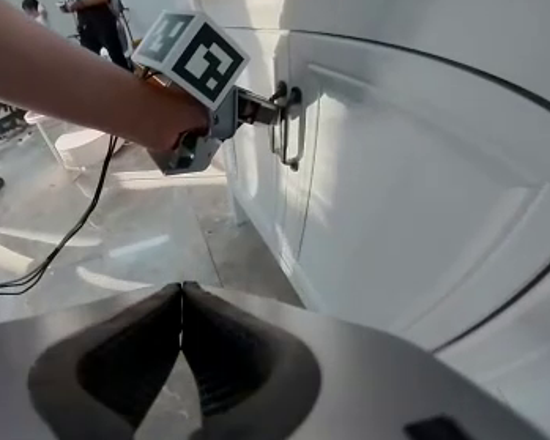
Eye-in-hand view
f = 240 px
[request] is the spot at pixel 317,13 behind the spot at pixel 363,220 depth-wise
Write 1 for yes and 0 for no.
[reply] 0
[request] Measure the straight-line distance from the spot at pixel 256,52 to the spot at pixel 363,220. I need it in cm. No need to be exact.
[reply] 26
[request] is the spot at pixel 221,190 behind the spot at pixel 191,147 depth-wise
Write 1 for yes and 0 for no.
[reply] 1
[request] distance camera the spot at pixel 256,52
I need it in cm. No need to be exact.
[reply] 29
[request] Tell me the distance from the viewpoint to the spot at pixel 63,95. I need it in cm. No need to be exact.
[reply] 11
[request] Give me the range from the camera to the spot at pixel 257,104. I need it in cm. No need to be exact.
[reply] 25
